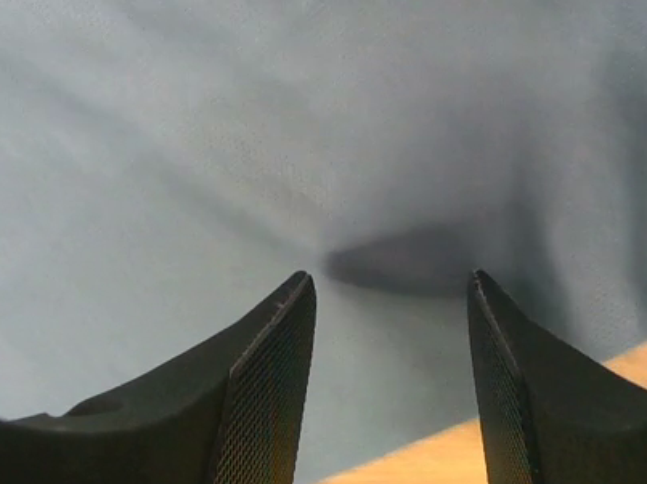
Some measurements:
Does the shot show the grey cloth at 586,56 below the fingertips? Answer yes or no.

No.

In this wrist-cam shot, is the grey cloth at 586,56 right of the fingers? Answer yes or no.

Yes

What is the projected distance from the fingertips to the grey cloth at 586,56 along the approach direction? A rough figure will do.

The grey cloth at 586,56: 0.02 metres.

